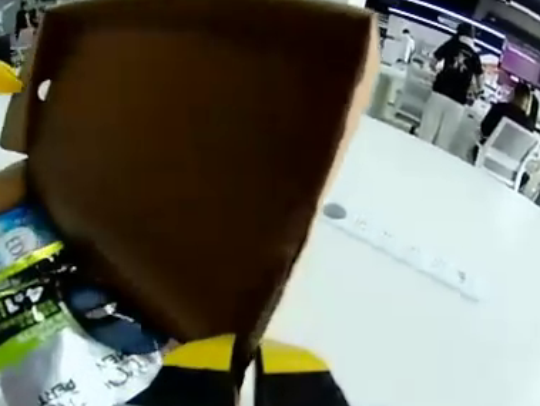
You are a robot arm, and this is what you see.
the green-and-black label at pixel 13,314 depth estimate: 137 millimeters.
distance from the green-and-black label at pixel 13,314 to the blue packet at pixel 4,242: 118 millimeters.
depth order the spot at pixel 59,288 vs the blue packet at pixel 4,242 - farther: The blue packet at pixel 4,242.
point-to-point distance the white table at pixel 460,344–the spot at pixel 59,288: 387 millimeters.
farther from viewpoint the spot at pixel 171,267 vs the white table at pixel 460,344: The white table at pixel 460,344.
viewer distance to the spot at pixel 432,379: 221 millimeters.
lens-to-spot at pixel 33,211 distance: 250 millimeters.
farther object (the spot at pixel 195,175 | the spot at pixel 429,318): The spot at pixel 429,318.
